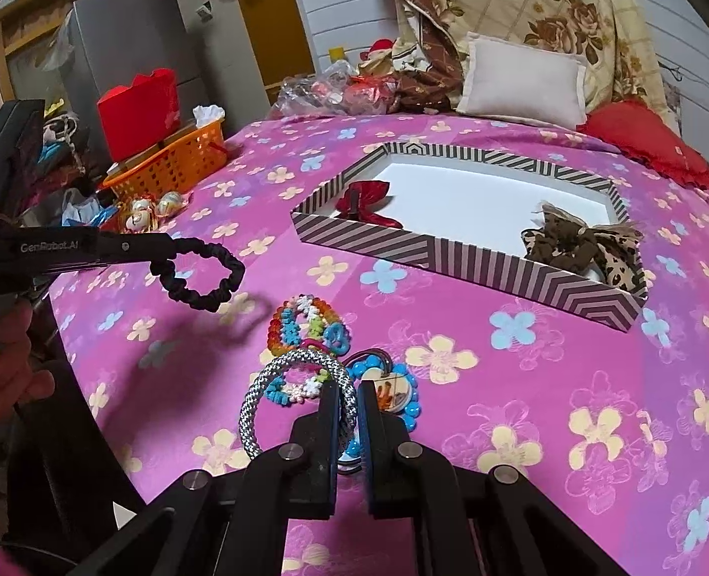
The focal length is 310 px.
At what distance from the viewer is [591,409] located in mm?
141

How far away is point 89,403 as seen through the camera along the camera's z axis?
0.679 ft

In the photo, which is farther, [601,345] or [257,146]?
[257,146]

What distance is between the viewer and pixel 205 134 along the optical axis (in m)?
0.580

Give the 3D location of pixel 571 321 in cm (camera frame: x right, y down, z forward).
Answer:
(16.5, 2.2, 19.1)

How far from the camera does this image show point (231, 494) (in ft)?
0.188

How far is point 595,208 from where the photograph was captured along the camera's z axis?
0.954ft

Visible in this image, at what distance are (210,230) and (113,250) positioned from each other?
0.287 m

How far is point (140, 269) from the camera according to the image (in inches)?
14.78

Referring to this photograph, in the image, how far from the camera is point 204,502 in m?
0.049

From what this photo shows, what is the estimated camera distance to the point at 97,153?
1.020m

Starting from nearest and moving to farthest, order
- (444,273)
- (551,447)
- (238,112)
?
(551,447) → (444,273) → (238,112)

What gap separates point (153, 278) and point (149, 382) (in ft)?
0.592

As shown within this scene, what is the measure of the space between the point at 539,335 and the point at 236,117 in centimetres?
193.7

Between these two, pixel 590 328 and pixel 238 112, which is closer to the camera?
pixel 590 328

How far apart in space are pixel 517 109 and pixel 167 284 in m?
0.960

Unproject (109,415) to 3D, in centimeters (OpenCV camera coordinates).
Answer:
(-22.0, 11.0, 19.5)

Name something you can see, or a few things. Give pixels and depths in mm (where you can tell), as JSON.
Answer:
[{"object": "leopard-print bow", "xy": [583, 247], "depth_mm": 206}, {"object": "striped box", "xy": [468, 260], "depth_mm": 224}, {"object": "black-and-white woven band", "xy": [261, 385]}, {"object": "red bow", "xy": [365, 202], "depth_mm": 328}, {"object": "round charm", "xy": [392, 391], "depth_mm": 169}]
